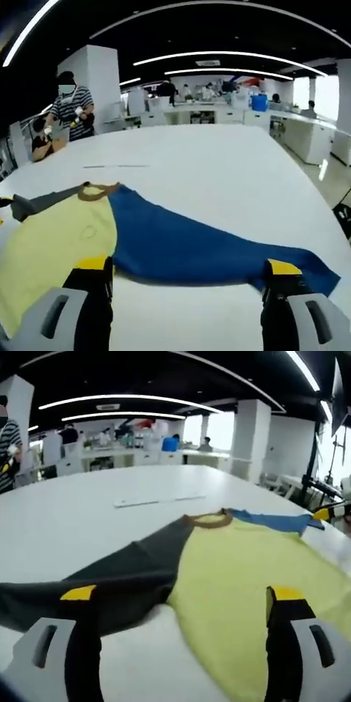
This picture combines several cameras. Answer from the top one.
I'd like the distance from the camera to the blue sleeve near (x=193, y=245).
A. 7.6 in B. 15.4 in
A
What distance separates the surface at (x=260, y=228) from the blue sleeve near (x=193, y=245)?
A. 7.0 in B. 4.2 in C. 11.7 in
B
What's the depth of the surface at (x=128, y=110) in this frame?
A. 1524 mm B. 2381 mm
B
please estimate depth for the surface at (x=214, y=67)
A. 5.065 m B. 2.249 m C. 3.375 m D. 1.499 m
A
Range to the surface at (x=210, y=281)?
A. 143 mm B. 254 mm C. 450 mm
A
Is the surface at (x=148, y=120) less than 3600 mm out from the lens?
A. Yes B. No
A
